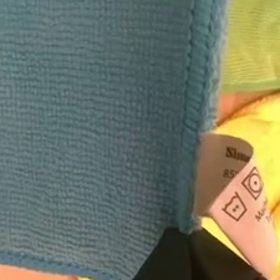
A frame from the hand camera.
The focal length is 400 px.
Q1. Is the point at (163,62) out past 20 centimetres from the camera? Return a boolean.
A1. False

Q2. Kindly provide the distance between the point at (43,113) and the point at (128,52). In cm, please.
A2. 3.4 centimetres

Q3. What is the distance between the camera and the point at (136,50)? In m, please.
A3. 0.121 metres

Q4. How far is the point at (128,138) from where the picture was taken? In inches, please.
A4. 4.9 inches

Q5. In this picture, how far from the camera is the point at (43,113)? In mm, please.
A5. 133 millimetres

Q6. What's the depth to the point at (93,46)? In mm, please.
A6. 125 millimetres

